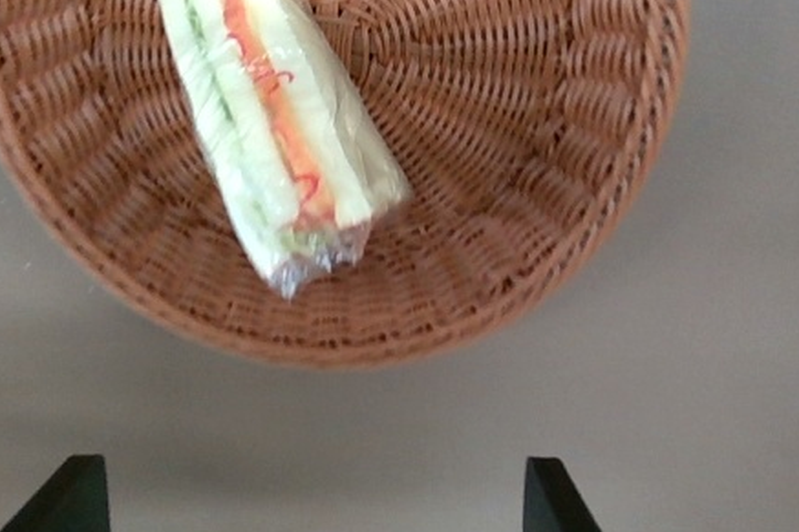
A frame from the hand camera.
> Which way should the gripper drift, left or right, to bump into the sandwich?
left
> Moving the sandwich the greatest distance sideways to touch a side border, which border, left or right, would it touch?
right
